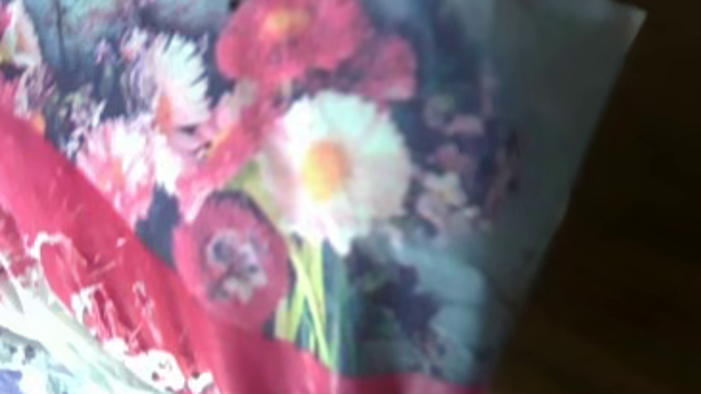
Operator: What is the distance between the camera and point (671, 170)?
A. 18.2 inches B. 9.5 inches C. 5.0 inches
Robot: C
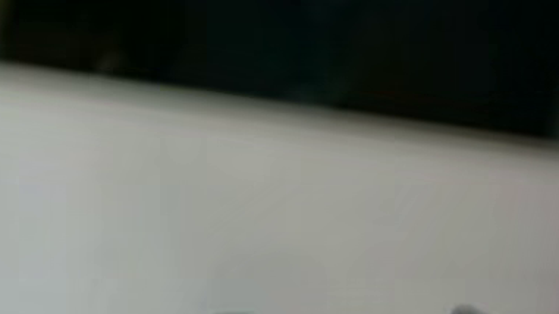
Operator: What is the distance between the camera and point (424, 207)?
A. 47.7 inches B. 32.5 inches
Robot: B
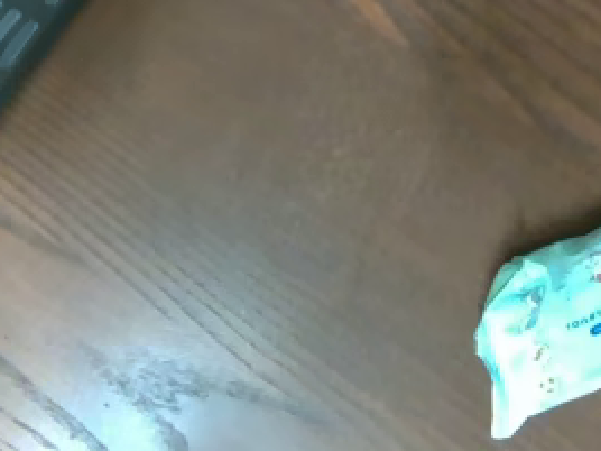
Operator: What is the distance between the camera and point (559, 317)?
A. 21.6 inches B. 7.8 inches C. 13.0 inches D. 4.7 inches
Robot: C
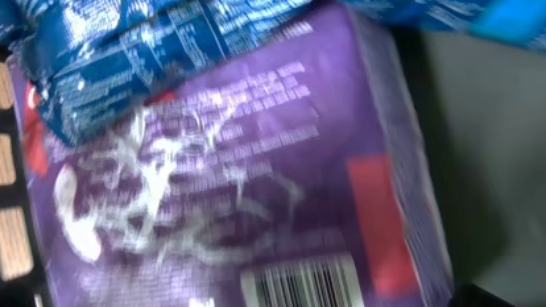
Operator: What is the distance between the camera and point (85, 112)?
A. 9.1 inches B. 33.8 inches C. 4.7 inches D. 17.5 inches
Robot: C
